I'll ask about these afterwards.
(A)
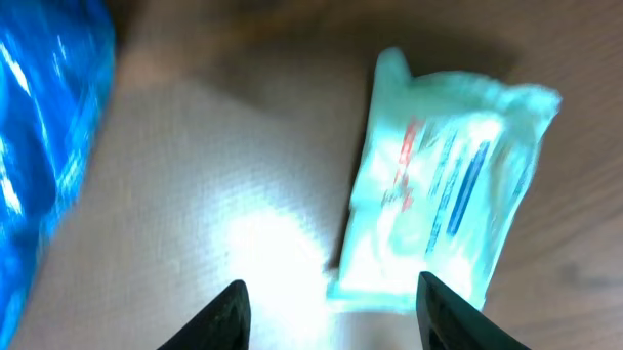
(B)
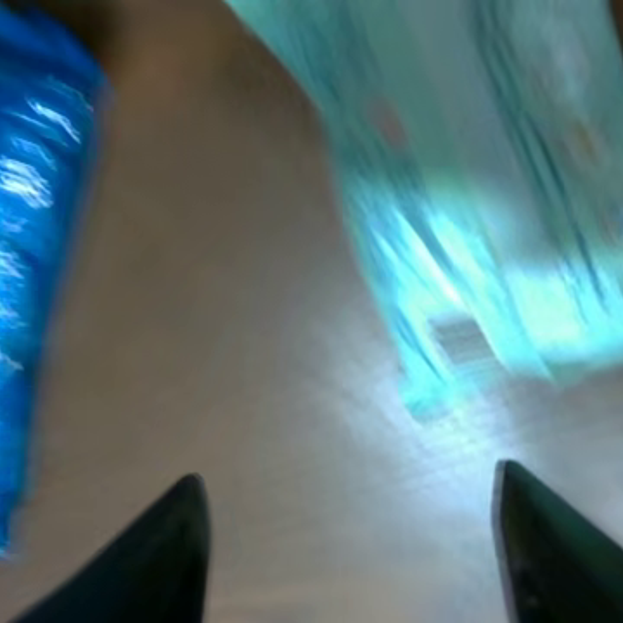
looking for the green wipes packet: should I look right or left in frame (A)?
Right.
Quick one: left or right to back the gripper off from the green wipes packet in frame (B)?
Left.
